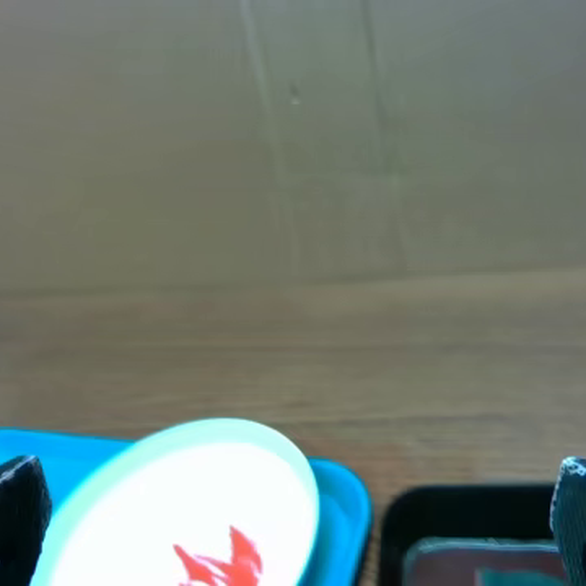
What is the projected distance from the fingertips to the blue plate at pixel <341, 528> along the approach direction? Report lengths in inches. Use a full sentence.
Ignoring sideways offset, the blue plate at pixel <341, 528> is ahead of the fingertips along the gripper's pointing direction by 6.4 in.
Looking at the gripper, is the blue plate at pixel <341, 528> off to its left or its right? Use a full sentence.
The blue plate at pixel <341, 528> lies to the gripper's right.
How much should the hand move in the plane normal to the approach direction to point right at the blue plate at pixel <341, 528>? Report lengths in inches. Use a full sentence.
The sideways and vertical offset from the gripper's axis to the blue plate at pixel <341, 528> is 1.0 in right and 7.7 in down.
